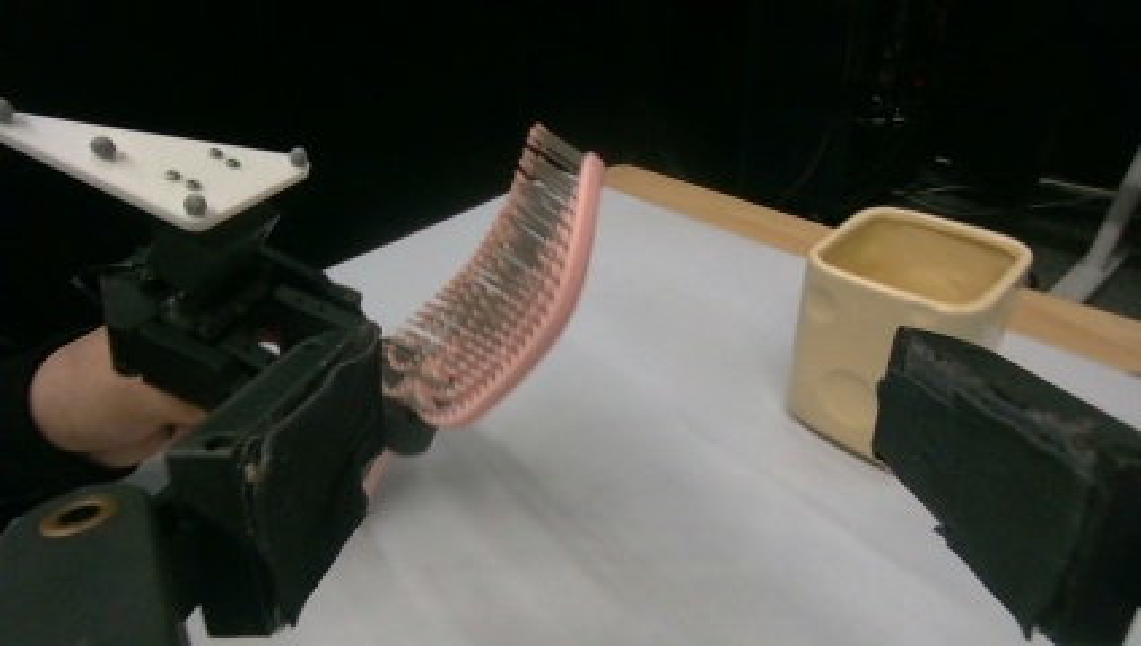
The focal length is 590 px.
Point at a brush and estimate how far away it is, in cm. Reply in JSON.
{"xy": [464, 348], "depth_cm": 21.2}
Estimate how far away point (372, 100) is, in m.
1.164
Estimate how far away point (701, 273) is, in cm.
48.5
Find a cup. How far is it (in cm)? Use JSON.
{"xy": [916, 270], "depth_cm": 31.8}
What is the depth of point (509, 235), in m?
0.208
